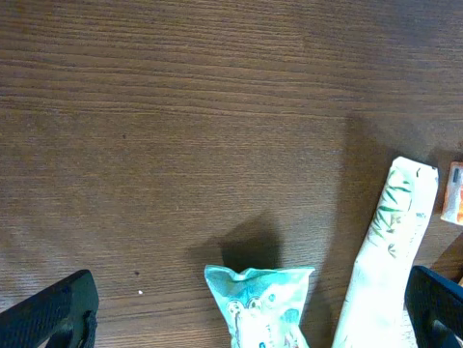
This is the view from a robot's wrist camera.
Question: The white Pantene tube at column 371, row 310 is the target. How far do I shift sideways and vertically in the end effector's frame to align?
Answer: The sideways and vertical offset from the gripper's axis to the white Pantene tube at column 371, row 310 is 96 millimeters to the right and 136 millimeters down.

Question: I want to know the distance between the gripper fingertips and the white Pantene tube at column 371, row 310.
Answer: About 197 millimeters from the white Pantene tube at column 371, row 310.

